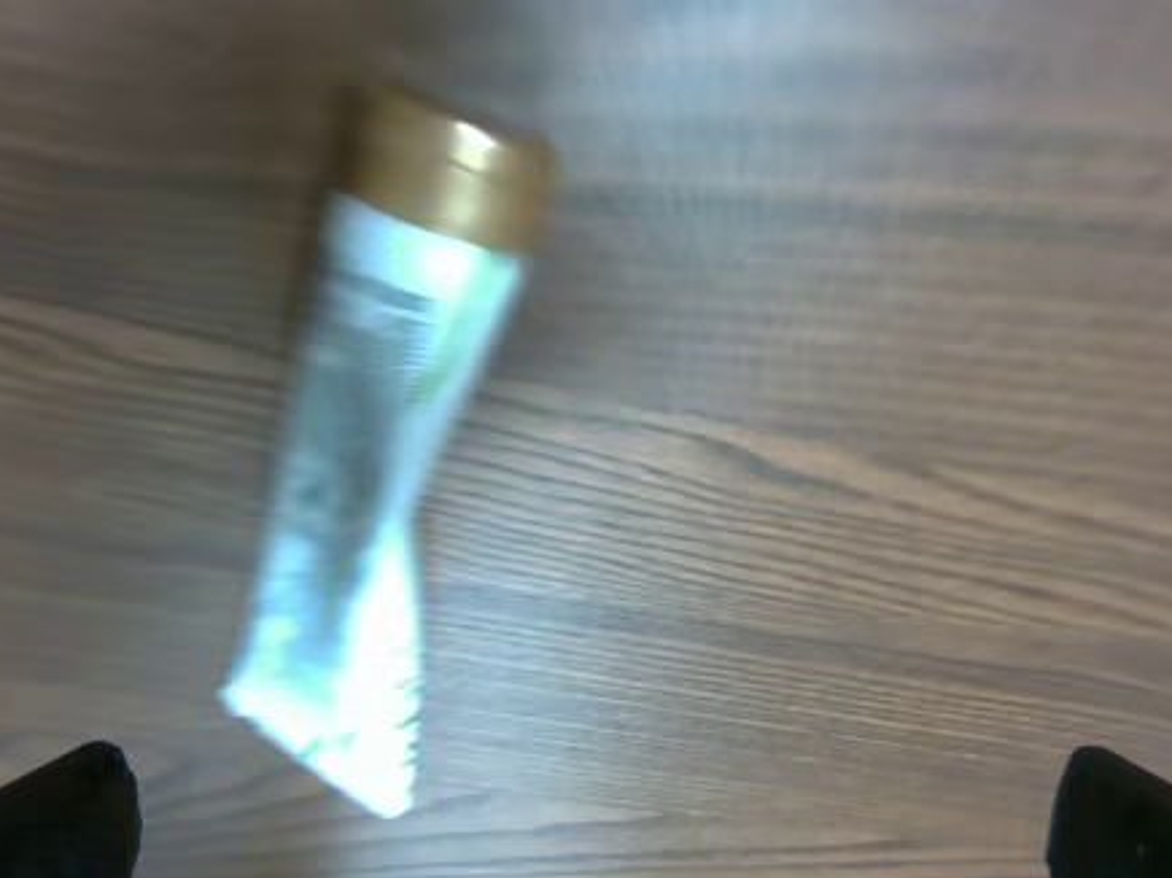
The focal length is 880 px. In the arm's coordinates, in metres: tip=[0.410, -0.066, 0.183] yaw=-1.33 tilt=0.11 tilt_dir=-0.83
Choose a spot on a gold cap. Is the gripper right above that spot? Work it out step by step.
Gold cap: at (448, 173)
Going straight down, the gripper lands at: (519, 357)
Offset right in the picture ~ -0.016 m
Offset up in the picture ~ 0.056 m
Picture right, in the arm's axes = (cos(yaw), sin(yaw)) = (cos(-1.33), sin(-1.33)) = (0.238, -0.971)
Picture up, in the arm's axes = (-sin(yaw), cos(yaw)) = (0.971, 0.238)
Move = offset right * picture right + offset up * picture up = -0.016 * (0.238, -0.971) + 0.056 * (0.971, 0.238) = (0.051, 0.029) m
Goal = tip + move = (0.410, -0.066) + (0.051, 0.029) = (0.461, -0.037) m
Length of the move = sqrt(0.051**2 + 0.029**2) = 0.059 m
Lined up (within 0.02 m)? 0.059 >= 0.02, so no
